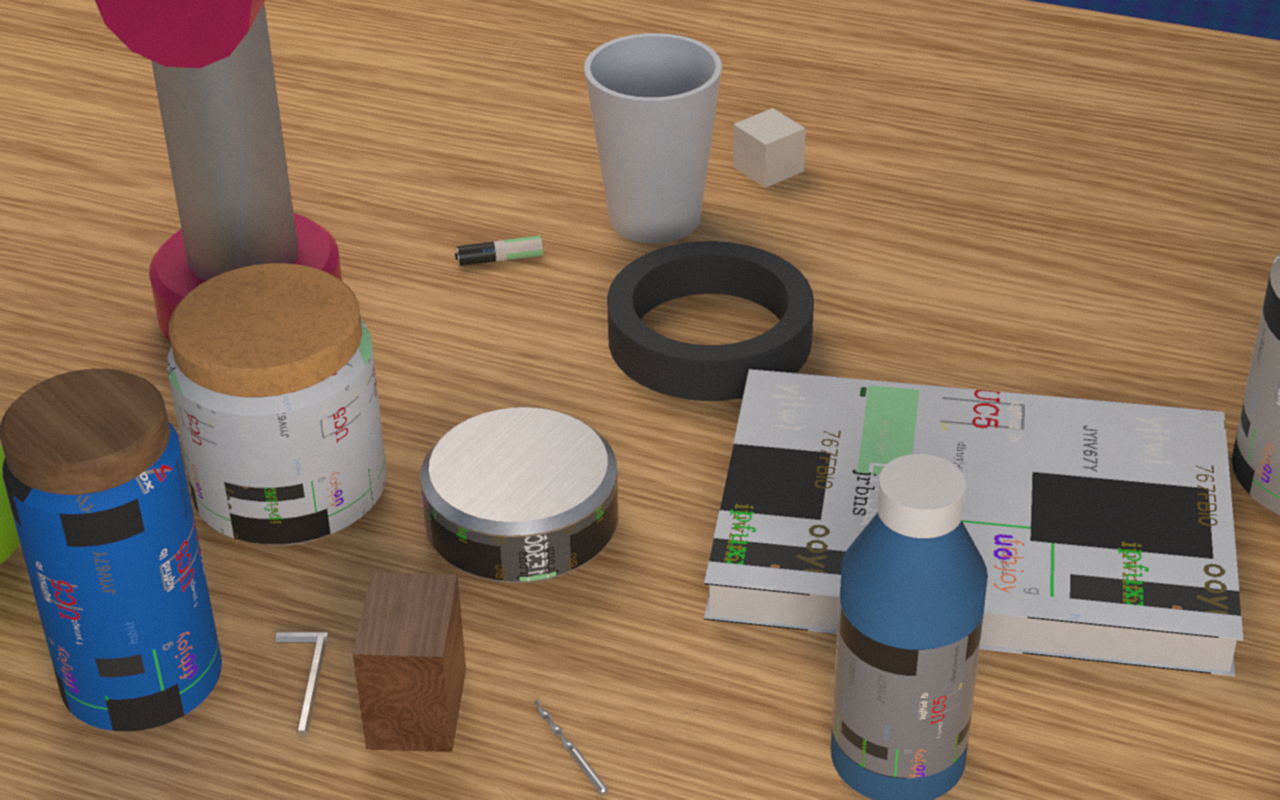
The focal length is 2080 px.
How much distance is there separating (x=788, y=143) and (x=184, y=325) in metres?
0.386

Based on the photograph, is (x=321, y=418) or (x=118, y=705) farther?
(x=321, y=418)

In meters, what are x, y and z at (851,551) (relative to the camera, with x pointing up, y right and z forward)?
(-0.054, 0.076, 0.749)

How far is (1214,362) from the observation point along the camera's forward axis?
1004 millimetres

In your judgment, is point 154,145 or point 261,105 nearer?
point 261,105

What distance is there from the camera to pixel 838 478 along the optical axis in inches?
35.71

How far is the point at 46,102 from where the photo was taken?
3.997ft

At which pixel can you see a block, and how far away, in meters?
(410,662), 0.783 meters

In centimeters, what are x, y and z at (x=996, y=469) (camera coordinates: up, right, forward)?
(-3.0, 15.6, 91.0)

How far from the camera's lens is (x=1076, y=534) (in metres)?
0.876

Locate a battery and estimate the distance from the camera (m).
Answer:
[499, 250], 1.074 m

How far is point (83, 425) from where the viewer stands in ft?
2.474

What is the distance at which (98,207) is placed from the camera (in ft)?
3.699

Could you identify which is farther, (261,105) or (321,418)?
(261,105)

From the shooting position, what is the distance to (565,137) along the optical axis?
1178 mm

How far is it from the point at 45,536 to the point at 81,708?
0.301 feet

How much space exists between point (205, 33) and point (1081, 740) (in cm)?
47.5

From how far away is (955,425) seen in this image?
0.935 m

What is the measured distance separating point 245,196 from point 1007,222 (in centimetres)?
40.0
